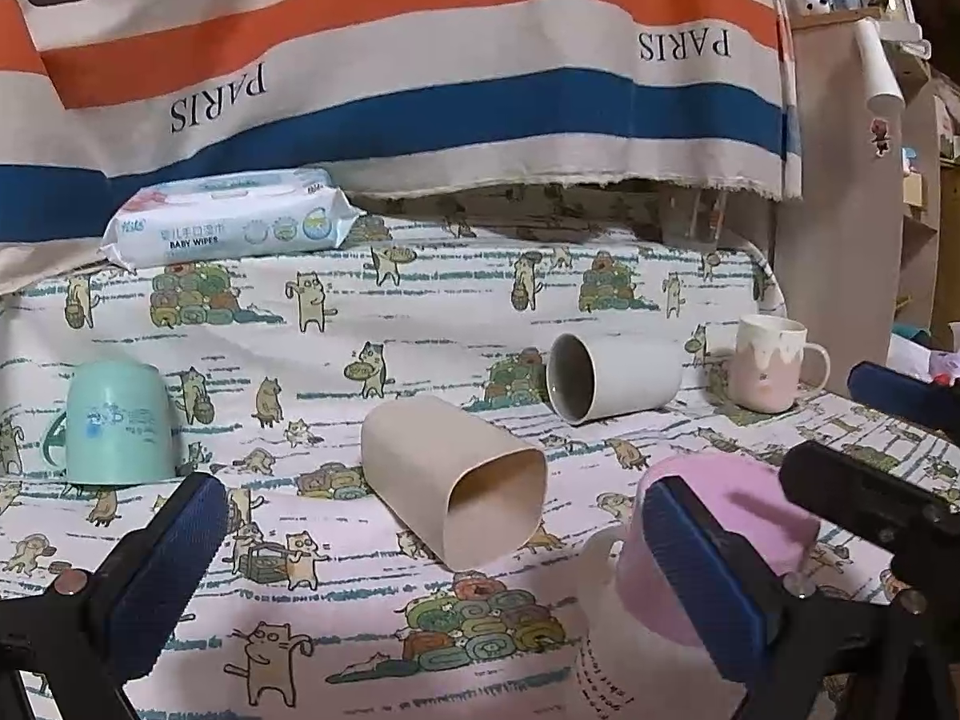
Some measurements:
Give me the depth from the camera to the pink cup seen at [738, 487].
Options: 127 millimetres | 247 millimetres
127 millimetres
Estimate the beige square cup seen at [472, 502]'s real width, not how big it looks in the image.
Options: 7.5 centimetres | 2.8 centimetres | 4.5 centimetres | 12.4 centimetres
7.5 centimetres
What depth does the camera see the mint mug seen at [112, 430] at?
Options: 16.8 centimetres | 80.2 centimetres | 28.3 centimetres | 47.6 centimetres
28.3 centimetres
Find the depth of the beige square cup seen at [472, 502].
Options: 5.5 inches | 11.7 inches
11.7 inches
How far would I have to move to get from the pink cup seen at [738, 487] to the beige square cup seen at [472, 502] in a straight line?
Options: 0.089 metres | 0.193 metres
0.193 metres
